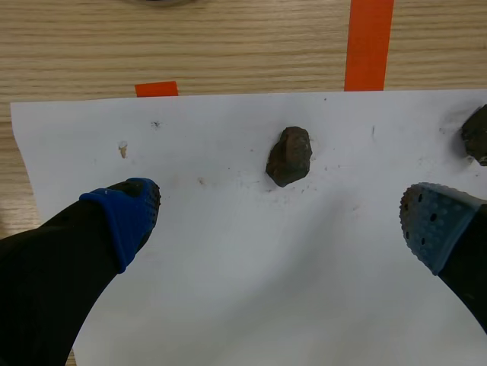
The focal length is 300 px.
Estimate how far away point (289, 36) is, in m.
0.140
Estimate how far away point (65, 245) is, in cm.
7.0
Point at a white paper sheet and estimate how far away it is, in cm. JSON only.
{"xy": [251, 290], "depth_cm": 18.5}
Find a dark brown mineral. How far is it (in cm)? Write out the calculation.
Position in the image: (289, 156)
Edge pixels: (281, 186), (300, 128)
Apparent size = sqrt((300 - 281)**2 + (186 - 128)**2) = 61 px
Real size ~ 3.0 cm
Distance from the camera = focal length * real size / apparent size = 300 * 3.0 / 61 = 14.8 cm
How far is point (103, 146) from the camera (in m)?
0.151
